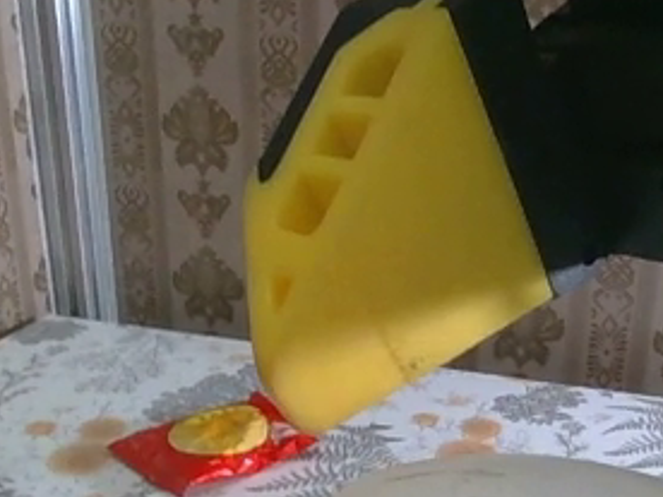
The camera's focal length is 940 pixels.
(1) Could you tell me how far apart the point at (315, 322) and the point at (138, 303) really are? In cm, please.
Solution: Around 77.7 centimetres.
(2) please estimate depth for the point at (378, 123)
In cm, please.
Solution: Around 14.0 centimetres.
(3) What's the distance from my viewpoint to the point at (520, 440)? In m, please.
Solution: Around 0.608 metres.
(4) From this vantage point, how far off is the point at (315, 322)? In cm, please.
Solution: Around 13.2 centimetres.
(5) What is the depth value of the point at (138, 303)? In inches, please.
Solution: Around 35.0 inches.
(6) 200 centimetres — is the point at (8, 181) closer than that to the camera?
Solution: Yes.
